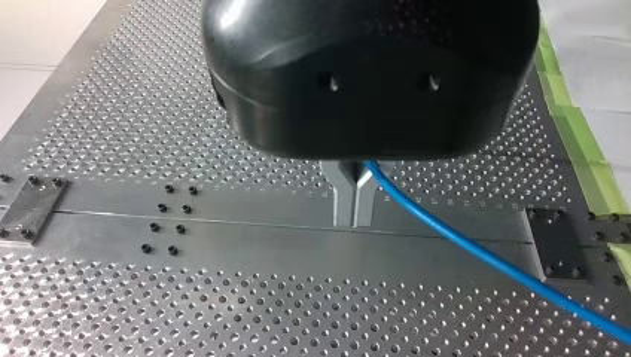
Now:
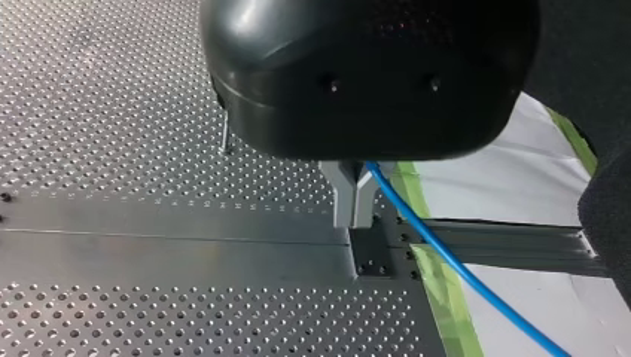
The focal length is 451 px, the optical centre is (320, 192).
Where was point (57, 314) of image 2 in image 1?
[239, 300]
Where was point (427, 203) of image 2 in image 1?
[623, 197]
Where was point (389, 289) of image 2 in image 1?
[586, 295]
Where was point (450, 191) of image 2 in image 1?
out of view
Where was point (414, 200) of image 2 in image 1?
[608, 193]
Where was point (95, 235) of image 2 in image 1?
[269, 227]
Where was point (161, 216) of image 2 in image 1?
[327, 209]
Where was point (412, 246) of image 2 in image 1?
[611, 246]
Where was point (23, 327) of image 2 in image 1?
[210, 311]
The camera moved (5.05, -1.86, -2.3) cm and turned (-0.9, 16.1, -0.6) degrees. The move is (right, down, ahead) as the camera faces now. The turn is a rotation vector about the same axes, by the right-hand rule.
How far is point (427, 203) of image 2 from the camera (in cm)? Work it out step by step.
Match in image 1: (623, 197)
Lens distortion: small
Corrected for the turn = (623, 197) rotated by (0.9, -16.1, 0.6) degrees = (465, 192)
Parallax in x = 465 − 427 = 38 px
Pixels from centre = 465 − 320 = 145 px
Depth = (focal length × move right − pixels from centre × move ahead) / parallax = (451 × 5.05 − 145 × (-2.3)) / 38 = (2277.55 − (-333.5)) / 38 = 2611.05 / 38 = 68.7 cm
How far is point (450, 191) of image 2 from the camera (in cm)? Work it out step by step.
Match in image 1: out of view, so can't triangulate
Depth by eye ≈ 72.5 cm
